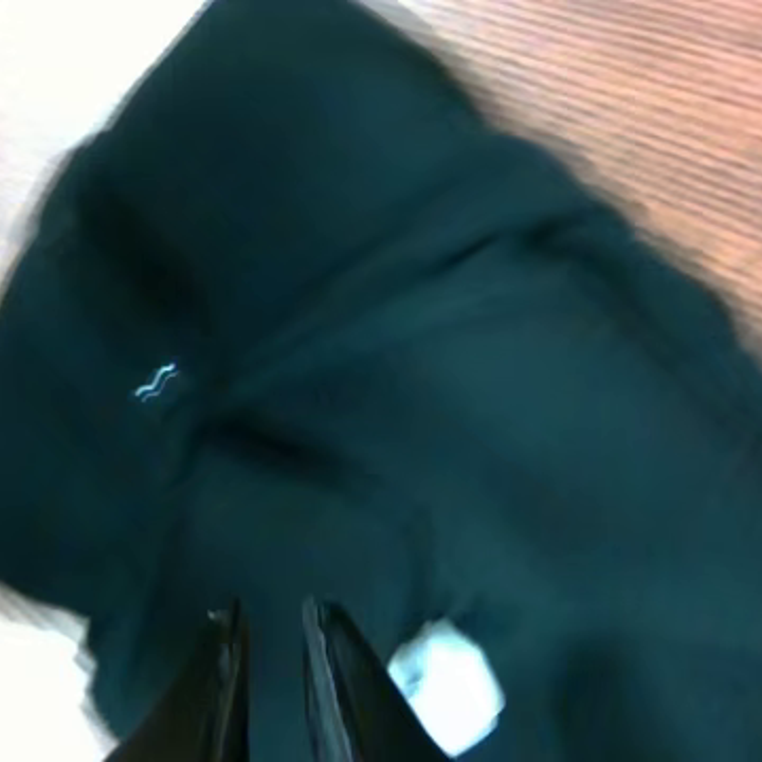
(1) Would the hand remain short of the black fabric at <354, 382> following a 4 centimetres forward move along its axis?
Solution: Yes
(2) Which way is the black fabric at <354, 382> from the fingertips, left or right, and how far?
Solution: 1.5 centimetres to the right or so.
